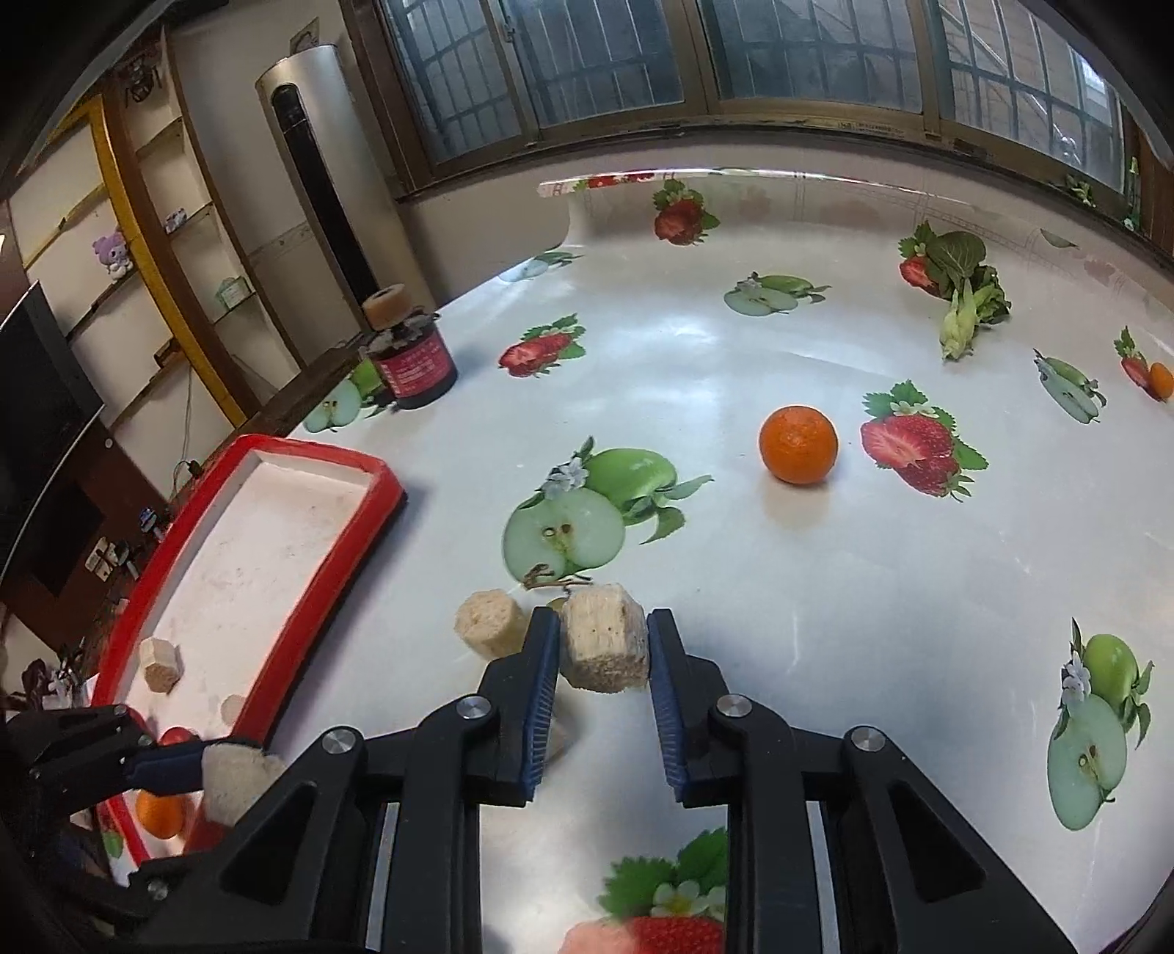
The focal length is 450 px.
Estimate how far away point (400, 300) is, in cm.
26.9
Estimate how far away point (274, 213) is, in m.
1.313
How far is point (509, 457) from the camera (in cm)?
25.6
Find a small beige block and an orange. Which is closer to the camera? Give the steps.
Small beige block: pixel (605, 630), depth ≈ 11.2 cm
Orange: pixel (797, 439), depth ≈ 17.8 cm
Compare the depths: 11.2 < 17.8
Answer: small beige block
